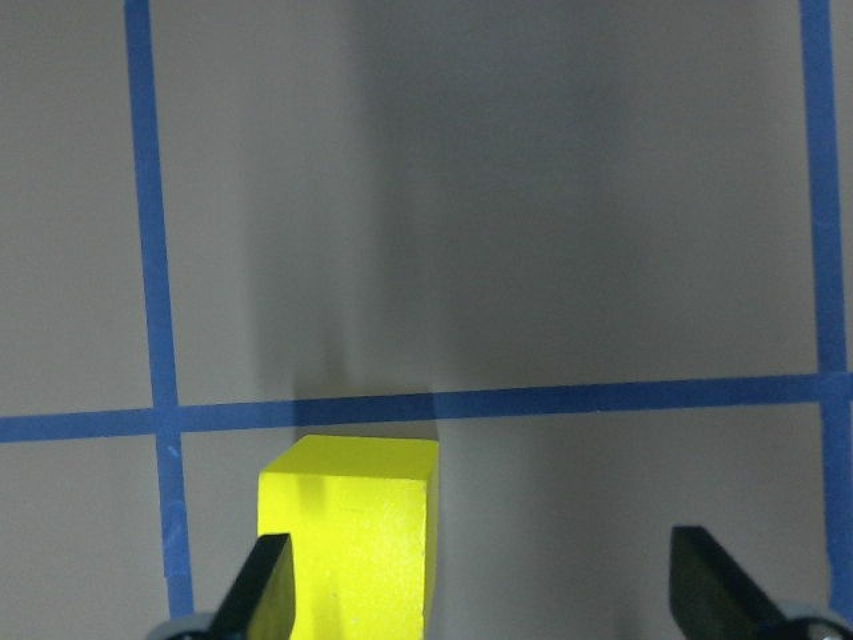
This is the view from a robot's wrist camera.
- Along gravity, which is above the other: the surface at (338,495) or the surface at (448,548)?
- It's the surface at (338,495).
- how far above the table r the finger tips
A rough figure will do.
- The drop is 63 mm.
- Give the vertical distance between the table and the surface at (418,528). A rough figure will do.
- It's 49 mm up.
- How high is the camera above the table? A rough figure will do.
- The camera is at 221 mm.
